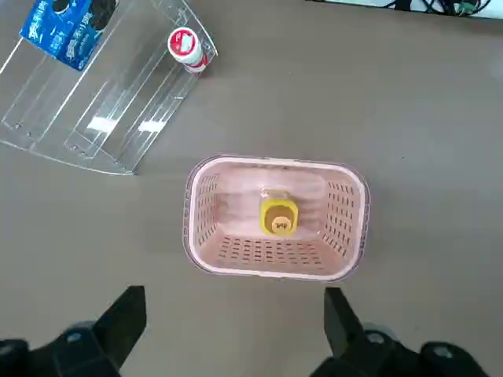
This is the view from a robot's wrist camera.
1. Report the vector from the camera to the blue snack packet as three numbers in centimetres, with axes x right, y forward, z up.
(-23.9, 38.6, 21.1)
